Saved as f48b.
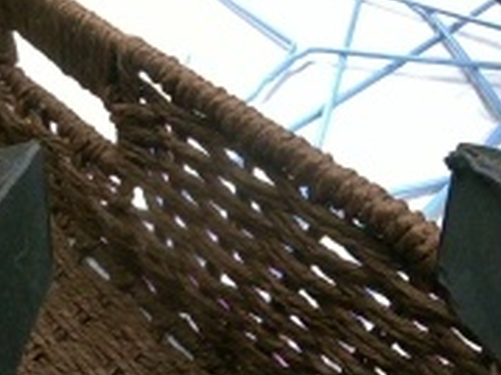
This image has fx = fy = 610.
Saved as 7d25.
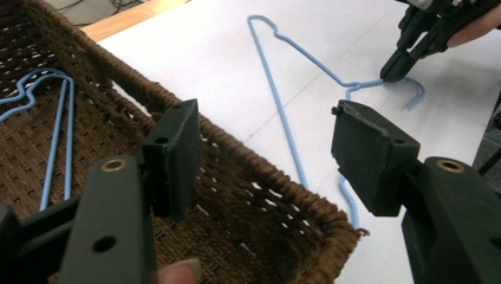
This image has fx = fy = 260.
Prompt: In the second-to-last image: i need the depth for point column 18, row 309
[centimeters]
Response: 9.1 cm.

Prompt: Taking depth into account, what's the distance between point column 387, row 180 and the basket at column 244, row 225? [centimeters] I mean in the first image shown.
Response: 16.5 cm.

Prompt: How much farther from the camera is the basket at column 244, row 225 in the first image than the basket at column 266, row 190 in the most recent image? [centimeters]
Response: 4.8 cm.

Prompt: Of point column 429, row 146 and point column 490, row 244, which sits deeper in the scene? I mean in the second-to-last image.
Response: Point column 429, row 146.

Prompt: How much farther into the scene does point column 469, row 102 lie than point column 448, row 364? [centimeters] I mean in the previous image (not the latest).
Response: 24.6 cm.

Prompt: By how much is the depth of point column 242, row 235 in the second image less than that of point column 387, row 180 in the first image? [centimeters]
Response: 12.3 cm.

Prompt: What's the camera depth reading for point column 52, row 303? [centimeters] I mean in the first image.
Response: 24.5 cm.

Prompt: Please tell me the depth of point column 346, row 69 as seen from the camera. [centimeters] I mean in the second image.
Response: 36.5 cm.

